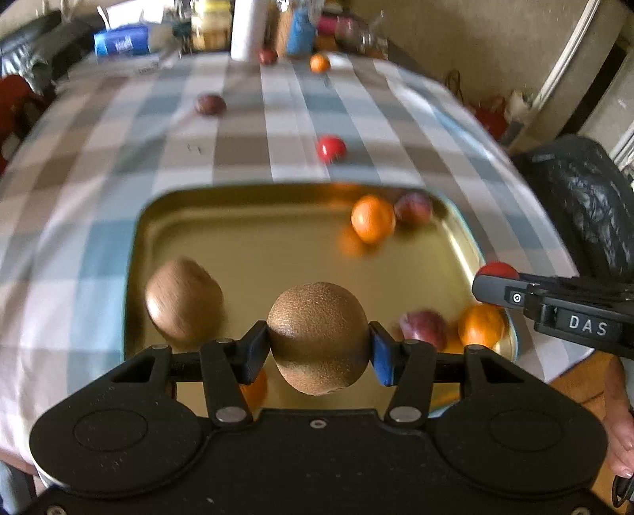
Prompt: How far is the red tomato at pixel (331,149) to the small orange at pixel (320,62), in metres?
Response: 0.289 metres

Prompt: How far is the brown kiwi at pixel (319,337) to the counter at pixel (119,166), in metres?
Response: 0.303 metres

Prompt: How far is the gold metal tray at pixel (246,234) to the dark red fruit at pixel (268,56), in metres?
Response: 0.398 metres

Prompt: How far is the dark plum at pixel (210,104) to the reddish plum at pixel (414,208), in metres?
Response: 0.279 metres

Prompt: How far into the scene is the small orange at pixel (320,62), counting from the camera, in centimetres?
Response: 46.6 centimetres

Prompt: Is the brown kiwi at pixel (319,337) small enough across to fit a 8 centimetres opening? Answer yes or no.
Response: yes

